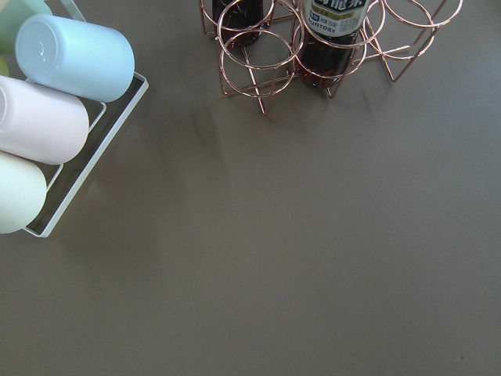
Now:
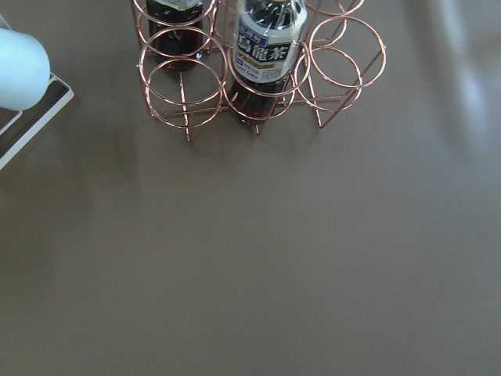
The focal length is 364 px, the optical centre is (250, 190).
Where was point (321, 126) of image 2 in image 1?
[394, 79]
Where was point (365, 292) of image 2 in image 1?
[466, 241]
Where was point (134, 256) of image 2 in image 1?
[229, 230]
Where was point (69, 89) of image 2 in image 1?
[144, 80]
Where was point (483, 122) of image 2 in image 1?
out of view
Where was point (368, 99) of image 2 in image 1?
[437, 44]
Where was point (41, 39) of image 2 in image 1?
hidden
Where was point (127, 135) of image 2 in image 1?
[204, 116]
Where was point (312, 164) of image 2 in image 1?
[390, 119]
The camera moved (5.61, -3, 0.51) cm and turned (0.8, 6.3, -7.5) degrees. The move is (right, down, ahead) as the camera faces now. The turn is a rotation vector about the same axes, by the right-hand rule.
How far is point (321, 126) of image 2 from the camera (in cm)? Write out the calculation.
Match in image 1: (394, 79)
Lens distortion: small
With the camera's turn undone = (394, 79) rotated by (-0.8, -6.3, 7.5) degrees = (361, 105)
Parallax in x = 361 - 321 = 40 px
Pixels from centre = 361 - 250 = 111 px
Depth = (focal length * move right - pixels from centre * move ahead) / parallax = (364 * 5.61 - 111 * 0.51) / 40 = (2042.04 - 56.61) / 40 = 1985.43 / 40 = 49.6 cm
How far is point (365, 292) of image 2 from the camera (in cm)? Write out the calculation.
Match in image 1: (466, 241)
Lens distortion: small
With the camera's turn undone = (466, 241) rotated by (-0.8, -6.3, 7.5) degrees = (407, 267)
Parallax in x = 407 - 365 = 42 px
Pixels from centre = 407 - 250 = 157 px
Depth = (focal length * move right - pixels from centre * move ahead) / parallax = (364 * 5.61 - 157 * 0.51) / 42 = (2042.04 - 80.07) / 42 = 1961.97 / 42 = 46.7 cm
